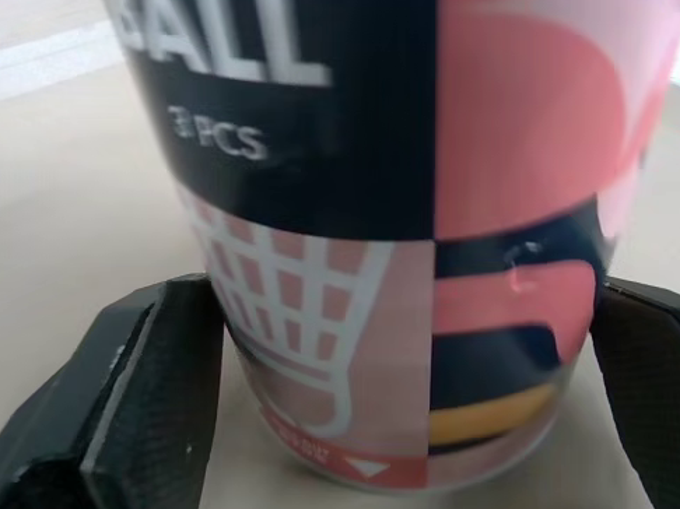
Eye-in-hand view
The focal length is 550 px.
depth of the surface at x=493, y=392: 7cm
distance between the surface at x=283, y=497 and the surface at x=125, y=348: 4cm
the surface at x=193, y=344 camera distance: 8cm
the surface at x=125, y=348 range from camera: 7cm
